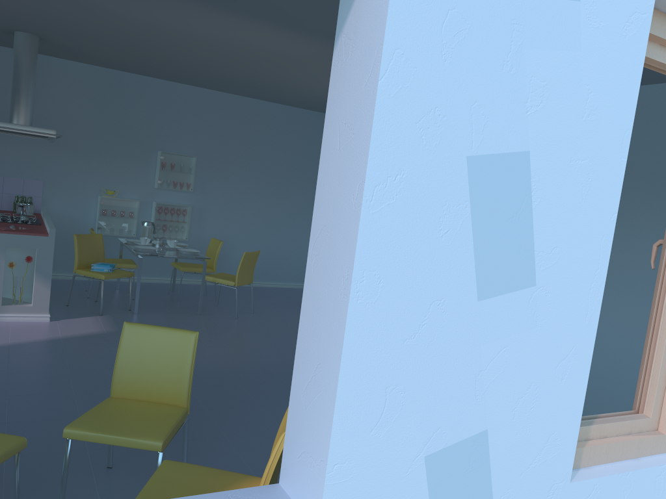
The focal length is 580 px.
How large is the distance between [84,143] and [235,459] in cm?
501

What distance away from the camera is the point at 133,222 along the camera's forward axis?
22.7 ft

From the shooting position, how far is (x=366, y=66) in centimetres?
112

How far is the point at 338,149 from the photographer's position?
1195 mm

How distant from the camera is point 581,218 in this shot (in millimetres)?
1403

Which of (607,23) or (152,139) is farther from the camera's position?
(152,139)

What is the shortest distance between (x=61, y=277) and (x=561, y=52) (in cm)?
664

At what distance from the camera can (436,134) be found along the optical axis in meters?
1.16

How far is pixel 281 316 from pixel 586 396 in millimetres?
3182

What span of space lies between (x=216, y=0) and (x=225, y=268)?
14.9 ft

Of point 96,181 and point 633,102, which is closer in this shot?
point 633,102

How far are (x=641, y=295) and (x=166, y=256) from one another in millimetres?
4182

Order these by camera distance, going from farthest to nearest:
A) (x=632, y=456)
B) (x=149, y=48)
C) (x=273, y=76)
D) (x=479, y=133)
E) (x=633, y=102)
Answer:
1. (x=273, y=76)
2. (x=149, y=48)
3. (x=632, y=456)
4. (x=633, y=102)
5. (x=479, y=133)

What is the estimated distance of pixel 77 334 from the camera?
4676 mm

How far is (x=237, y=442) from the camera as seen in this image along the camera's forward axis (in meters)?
3.12

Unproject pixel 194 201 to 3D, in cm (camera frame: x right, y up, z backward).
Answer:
(-178, 62, -738)

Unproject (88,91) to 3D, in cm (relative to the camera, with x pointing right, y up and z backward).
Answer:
(-280, 182, -662)

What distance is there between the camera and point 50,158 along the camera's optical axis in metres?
6.53

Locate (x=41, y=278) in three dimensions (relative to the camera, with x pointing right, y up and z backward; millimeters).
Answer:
(-2468, -245, -4879)

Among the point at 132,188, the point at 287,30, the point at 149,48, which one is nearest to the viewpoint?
the point at 287,30

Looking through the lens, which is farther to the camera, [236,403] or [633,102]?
[236,403]

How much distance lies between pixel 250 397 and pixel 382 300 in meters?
2.85

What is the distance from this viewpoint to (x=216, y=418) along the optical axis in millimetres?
3399
